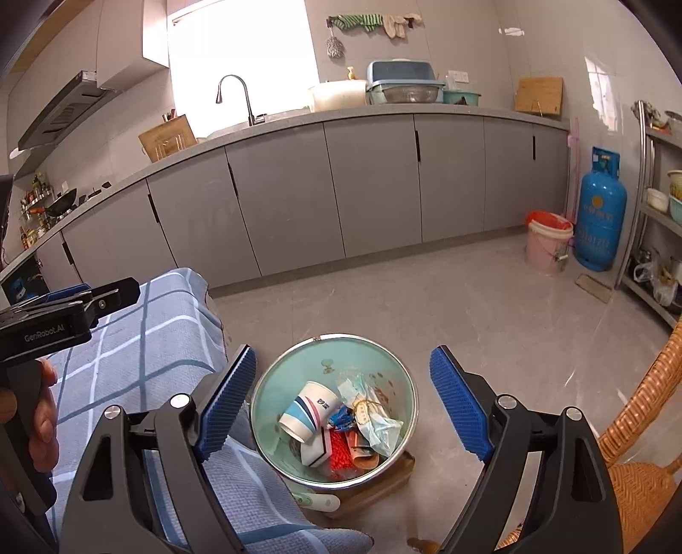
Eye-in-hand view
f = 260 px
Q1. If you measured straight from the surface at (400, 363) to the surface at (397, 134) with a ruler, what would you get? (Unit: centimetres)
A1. 103.8

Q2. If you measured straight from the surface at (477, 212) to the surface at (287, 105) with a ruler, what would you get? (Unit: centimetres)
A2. 128.9

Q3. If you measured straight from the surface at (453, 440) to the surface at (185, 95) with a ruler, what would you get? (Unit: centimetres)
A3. 214.3

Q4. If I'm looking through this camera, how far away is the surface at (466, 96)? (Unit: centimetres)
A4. 108.4

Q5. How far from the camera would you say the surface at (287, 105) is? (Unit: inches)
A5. 52.5

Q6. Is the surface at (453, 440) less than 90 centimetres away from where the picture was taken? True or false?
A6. true

